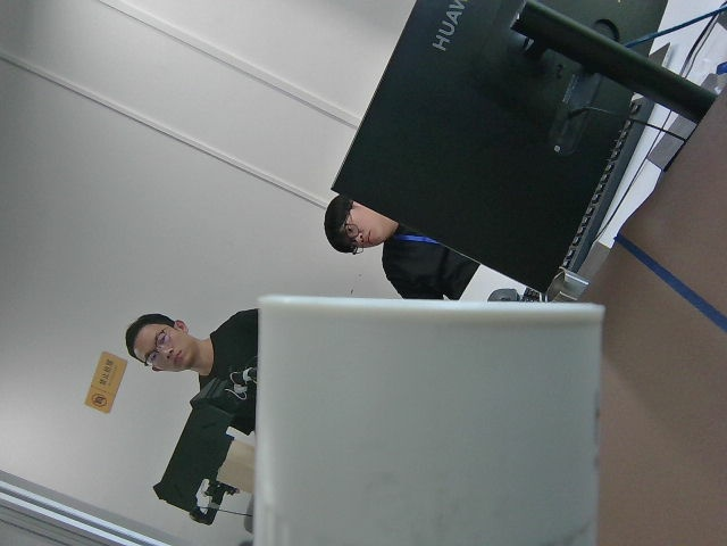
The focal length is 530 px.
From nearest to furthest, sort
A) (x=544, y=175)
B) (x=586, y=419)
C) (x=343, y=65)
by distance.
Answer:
(x=586, y=419) < (x=544, y=175) < (x=343, y=65)

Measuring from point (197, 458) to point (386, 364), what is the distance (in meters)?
1.666

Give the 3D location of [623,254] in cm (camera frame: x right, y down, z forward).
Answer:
(31.0, -2.0, 63.1)

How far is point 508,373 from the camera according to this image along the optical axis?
0.101 meters

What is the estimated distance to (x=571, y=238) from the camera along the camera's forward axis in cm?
70.2

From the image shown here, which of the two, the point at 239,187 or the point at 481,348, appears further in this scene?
the point at 239,187

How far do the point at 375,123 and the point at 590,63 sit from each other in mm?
263

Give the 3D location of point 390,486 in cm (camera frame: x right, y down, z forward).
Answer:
(0.5, 3.9, 9.6)

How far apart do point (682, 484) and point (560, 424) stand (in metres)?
0.394

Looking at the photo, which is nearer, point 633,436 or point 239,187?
point 633,436

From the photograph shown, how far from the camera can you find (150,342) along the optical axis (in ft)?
5.922

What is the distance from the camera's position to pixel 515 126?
2.232 feet

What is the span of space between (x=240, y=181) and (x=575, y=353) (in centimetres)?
262.8

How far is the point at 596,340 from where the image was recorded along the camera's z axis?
155 mm

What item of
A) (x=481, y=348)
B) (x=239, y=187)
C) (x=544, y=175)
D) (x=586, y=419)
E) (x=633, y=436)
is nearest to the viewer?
(x=481, y=348)

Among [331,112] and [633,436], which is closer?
[633,436]

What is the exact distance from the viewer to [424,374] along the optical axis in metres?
0.096

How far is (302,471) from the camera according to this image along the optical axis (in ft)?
0.338

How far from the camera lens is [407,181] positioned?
0.662 m

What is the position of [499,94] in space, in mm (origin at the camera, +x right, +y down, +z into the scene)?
(172, -226, 675)

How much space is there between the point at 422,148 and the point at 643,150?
0.459 m

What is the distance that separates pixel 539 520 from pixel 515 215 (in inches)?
24.43

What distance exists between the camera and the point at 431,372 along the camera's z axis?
0.096 meters
